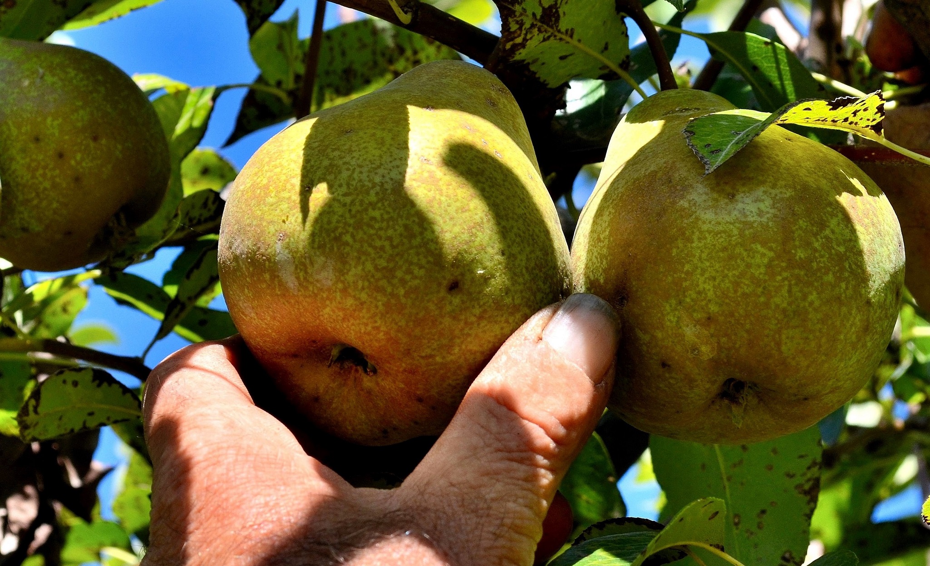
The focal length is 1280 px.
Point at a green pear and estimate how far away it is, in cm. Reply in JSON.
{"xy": [392, 250], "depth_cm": 24.2}
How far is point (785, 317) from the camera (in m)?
0.240
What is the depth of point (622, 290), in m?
0.251
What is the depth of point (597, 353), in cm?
24.0
